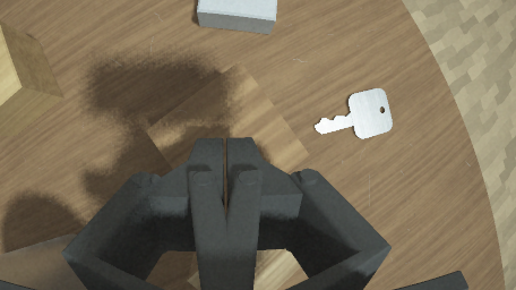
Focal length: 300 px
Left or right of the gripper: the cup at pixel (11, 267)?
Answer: left
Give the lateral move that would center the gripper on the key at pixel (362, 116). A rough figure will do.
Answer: right: 8 cm
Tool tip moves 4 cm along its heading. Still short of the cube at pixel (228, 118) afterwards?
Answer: no
